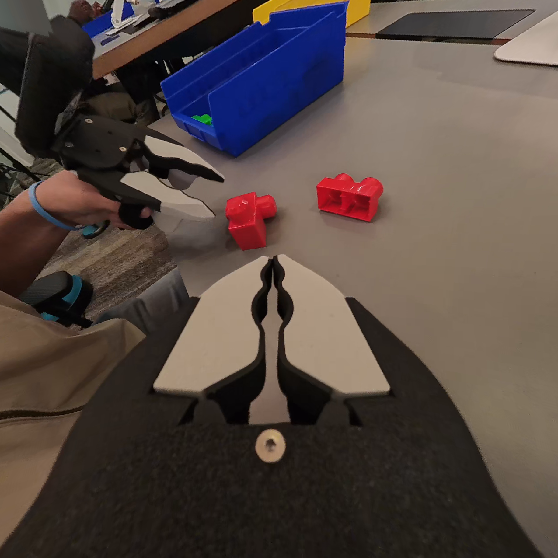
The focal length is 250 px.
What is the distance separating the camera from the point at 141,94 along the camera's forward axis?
2.480 feet

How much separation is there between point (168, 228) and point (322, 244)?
0.176 m

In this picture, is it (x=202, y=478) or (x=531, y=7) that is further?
(x=531, y=7)

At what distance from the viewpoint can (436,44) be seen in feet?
1.435

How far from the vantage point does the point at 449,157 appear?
28.2 cm

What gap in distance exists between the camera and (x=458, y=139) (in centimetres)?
29.3

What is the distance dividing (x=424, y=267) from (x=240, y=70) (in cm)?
57.0

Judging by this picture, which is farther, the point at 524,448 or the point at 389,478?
the point at 524,448

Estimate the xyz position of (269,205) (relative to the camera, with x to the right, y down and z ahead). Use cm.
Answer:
(-1.2, -8.8, 28.9)

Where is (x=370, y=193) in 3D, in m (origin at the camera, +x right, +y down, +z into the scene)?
(0.090, -0.085, 0.242)

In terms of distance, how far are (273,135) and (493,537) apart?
0.489 meters

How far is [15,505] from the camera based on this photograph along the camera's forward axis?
172 mm

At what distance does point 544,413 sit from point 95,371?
1.397ft

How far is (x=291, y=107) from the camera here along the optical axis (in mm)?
430

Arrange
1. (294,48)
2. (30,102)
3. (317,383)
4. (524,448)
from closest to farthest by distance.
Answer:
(317,383) < (524,448) < (30,102) < (294,48)

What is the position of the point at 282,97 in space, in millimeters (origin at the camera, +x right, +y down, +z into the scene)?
(6, -305, 407)

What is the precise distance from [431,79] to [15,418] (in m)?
0.662

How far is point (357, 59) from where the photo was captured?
500mm

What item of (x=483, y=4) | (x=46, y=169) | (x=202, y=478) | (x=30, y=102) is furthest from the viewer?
(x=46, y=169)

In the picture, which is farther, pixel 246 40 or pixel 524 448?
pixel 246 40

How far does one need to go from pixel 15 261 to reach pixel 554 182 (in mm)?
581

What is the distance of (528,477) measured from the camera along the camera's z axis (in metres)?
0.138

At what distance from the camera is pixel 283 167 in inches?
14.42
